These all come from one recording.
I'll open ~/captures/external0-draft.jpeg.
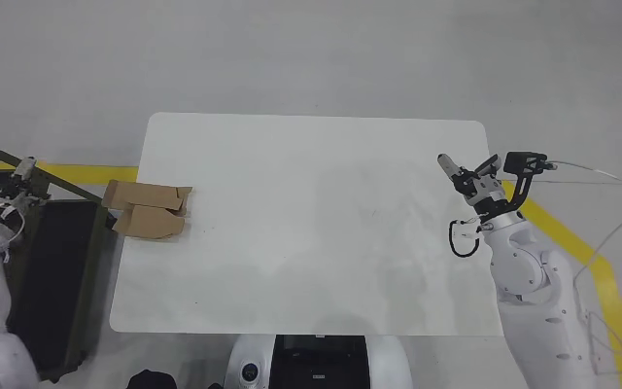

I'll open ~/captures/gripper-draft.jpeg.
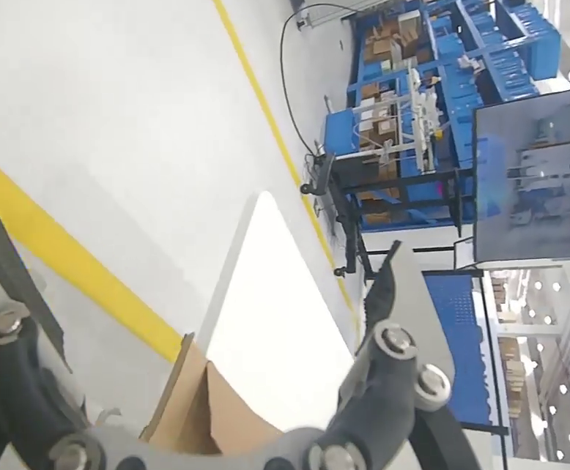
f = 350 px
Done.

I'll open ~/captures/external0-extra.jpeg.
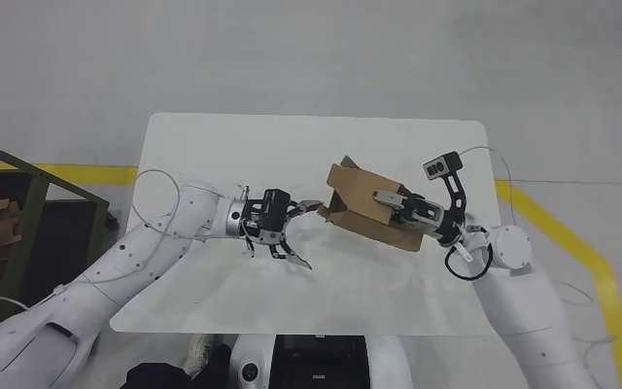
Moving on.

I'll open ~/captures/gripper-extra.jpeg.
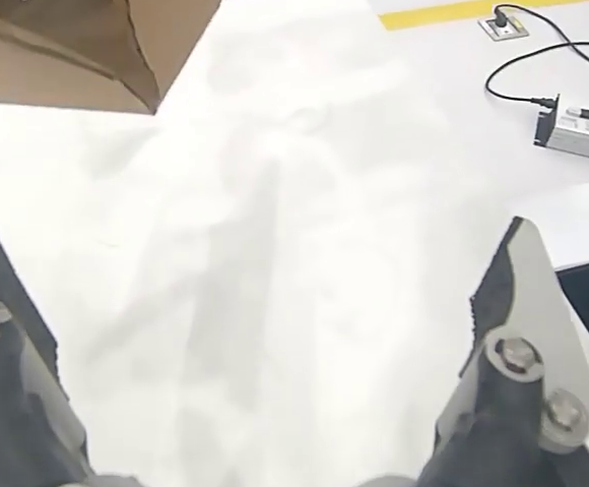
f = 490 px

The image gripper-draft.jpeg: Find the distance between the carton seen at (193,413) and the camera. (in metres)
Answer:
0.25m
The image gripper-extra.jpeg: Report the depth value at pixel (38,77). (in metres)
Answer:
0.11m
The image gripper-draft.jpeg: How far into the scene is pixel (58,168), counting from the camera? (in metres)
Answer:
0.78m
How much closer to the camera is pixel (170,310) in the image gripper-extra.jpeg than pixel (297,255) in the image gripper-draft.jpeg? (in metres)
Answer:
0.19m
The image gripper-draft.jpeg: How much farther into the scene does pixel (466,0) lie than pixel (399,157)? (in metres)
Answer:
2.13m
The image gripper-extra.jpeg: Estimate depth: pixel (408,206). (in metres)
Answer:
0.38m
